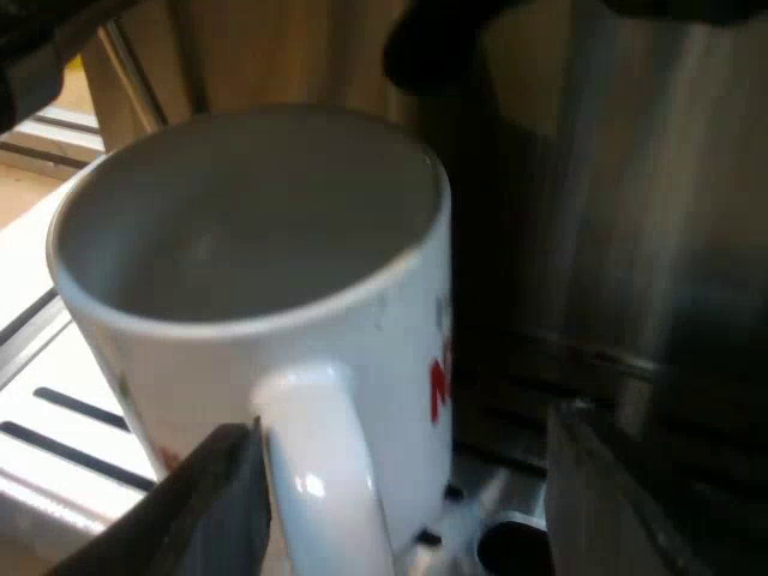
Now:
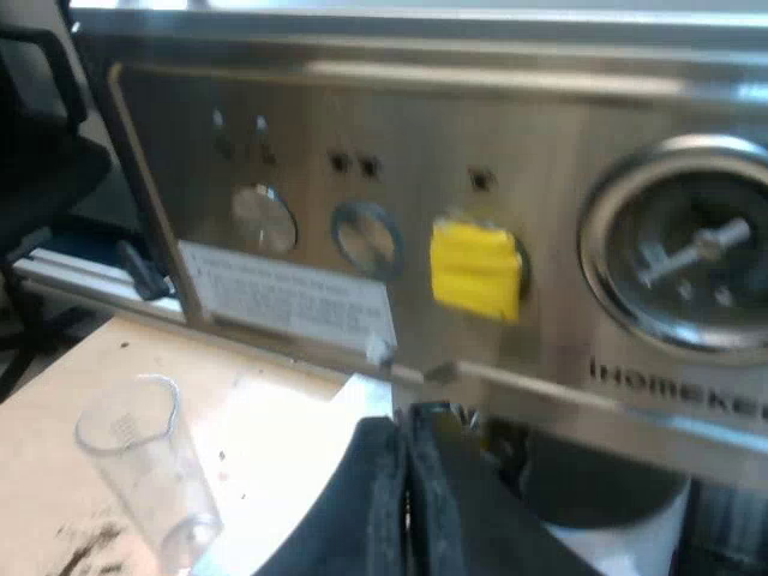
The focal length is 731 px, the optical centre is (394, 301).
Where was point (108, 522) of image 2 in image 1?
out of view
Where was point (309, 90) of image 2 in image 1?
out of view
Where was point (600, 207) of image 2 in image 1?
out of view
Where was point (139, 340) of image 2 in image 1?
out of view
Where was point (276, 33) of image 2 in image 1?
out of view
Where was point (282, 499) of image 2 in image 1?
out of view
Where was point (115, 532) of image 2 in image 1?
out of view
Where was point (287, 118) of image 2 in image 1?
out of view
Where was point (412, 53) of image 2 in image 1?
out of view
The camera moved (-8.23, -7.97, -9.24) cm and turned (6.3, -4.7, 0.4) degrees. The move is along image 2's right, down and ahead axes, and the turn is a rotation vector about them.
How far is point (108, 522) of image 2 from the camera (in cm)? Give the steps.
Same point in image 1: out of view, so can't triangulate
Depth by eye ≈ 47.5 cm
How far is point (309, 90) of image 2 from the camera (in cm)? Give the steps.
Same point in image 1: out of view, so can't triangulate
Depth by eye ≈ 15.7 cm
